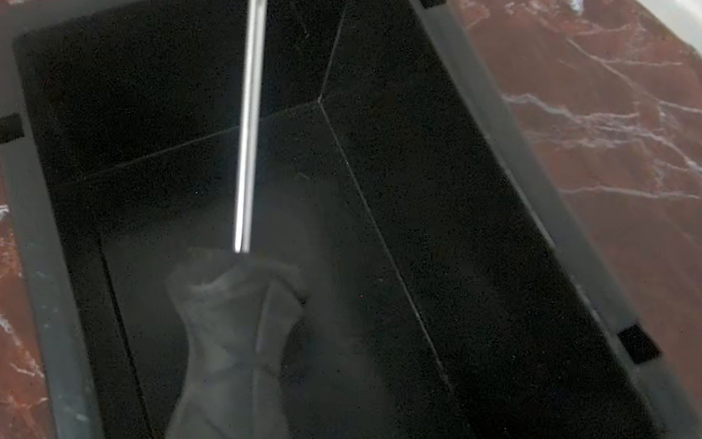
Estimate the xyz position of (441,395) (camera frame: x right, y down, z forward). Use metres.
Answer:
(0.027, 0.054, 0.194)

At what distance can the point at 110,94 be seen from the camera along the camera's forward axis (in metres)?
0.158

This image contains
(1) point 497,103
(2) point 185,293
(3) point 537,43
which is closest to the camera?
(2) point 185,293

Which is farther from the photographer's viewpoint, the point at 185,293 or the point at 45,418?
the point at 45,418

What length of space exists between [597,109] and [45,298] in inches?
8.87

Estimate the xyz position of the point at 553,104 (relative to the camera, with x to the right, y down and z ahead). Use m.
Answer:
(0.078, -0.044, 0.250)

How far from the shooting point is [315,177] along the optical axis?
21.0 cm

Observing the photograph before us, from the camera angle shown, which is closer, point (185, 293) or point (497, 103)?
point (185, 293)

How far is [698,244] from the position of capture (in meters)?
0.240

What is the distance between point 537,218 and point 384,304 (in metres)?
0.076

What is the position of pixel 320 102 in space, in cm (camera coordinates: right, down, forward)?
(-1.4, -4.3, 22.1)

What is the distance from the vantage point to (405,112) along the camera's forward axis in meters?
0.169

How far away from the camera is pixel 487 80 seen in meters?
0.145

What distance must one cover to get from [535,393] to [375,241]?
71mm

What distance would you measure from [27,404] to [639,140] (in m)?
0.249

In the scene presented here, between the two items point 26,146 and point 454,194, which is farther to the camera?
point 454,194

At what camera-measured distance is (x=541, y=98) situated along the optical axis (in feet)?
0.819

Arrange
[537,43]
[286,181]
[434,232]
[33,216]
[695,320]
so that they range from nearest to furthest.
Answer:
[33,216], [434,232], [286,181], [695,320], [537,43]

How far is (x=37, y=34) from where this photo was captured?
0.413 feet

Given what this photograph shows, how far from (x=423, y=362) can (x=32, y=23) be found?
0.156 m

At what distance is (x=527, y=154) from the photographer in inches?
5.49

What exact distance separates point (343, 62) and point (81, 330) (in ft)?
0.416

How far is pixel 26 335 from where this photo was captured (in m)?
0.169
